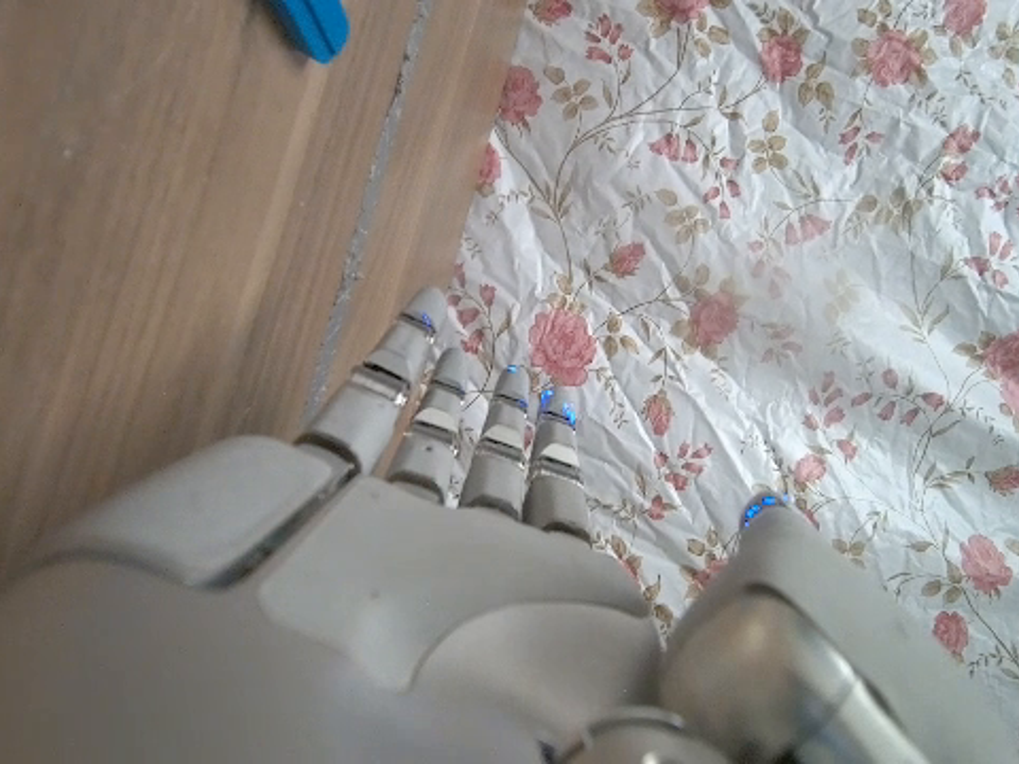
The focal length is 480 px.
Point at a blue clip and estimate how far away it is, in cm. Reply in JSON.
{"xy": [323, 30], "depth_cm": 16.3}
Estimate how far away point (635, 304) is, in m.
0.542
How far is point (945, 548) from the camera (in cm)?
54.2
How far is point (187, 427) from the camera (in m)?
0.166
